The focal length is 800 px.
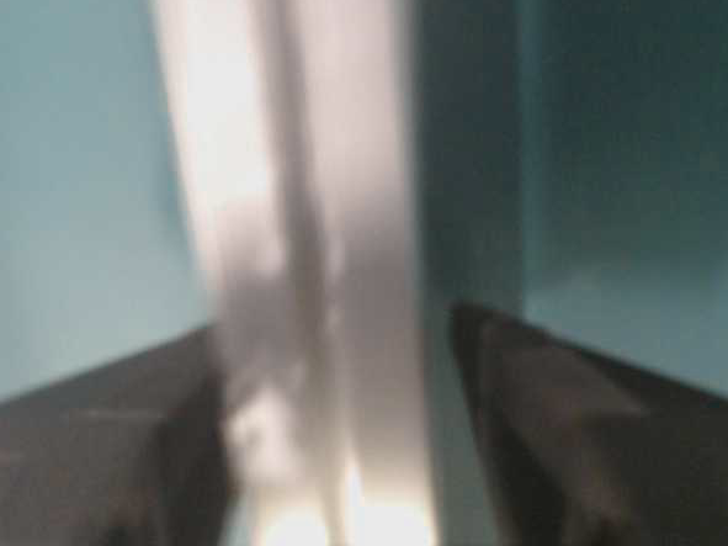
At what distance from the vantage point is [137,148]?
0.157m

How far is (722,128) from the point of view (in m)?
0.152

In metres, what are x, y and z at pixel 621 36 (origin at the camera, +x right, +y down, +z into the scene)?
(0.047, -0.043, 0.146)

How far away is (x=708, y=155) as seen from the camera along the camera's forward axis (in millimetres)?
155

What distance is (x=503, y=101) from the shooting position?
151 mm

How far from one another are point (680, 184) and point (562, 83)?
32mm

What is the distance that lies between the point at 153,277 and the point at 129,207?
0.052 feet

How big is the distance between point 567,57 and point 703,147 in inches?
1.27

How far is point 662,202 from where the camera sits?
15.9cm

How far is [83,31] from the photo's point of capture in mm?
147

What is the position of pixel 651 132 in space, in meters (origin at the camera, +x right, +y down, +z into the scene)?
(0.055, -0.027, 0.153)

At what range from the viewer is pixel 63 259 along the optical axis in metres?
0.166

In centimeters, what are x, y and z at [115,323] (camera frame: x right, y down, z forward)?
(-5.4, 1.1, 17.3)

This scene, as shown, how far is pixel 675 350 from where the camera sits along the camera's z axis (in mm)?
172

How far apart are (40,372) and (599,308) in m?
0.123

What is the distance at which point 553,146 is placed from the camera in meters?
0.155

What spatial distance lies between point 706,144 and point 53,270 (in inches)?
5.26

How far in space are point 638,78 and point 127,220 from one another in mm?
103
